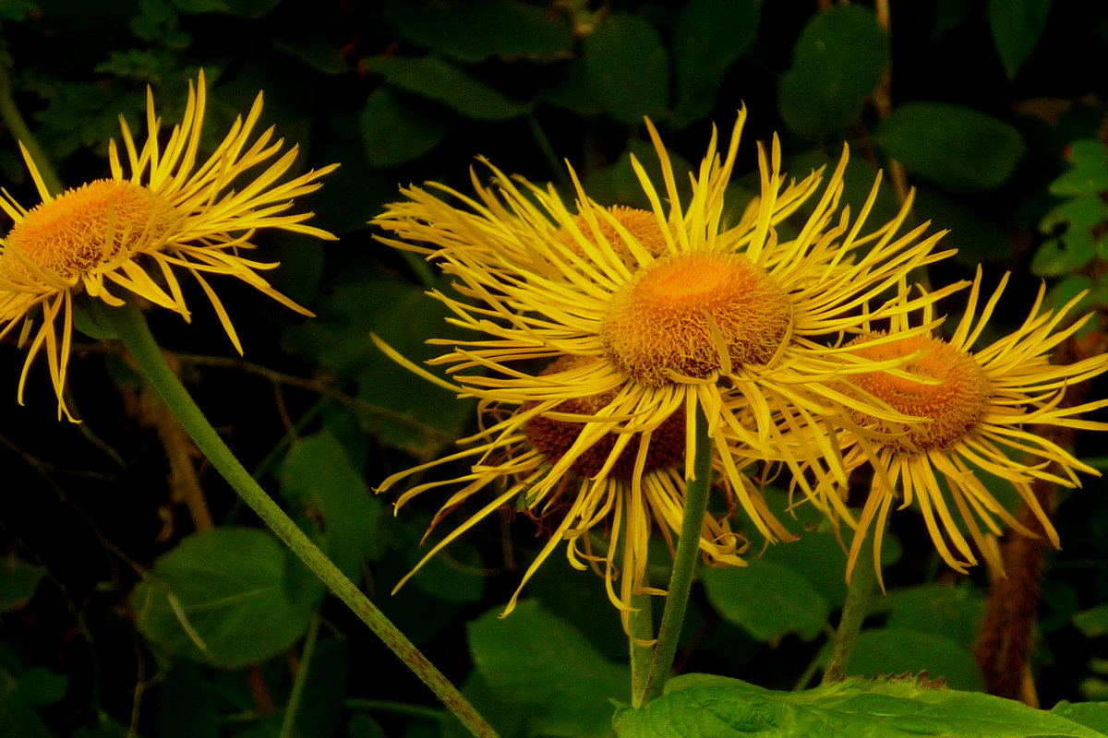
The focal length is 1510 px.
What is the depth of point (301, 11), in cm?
40.2
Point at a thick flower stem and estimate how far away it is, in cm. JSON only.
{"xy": [682, 565], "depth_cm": 20.2}
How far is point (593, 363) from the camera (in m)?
0.219
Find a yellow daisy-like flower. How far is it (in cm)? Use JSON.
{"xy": [653, 332], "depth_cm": 21.0}
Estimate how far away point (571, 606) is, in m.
0.354
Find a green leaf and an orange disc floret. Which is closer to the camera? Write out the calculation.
Green leaf: pixel (227, 599), depth ≈ 34.7 cm
Orange disc floret: pixel (696, 317), depth ≈ 20.8 cm
Comparison: 20.8 < 34.7
Answer: orange disc floret
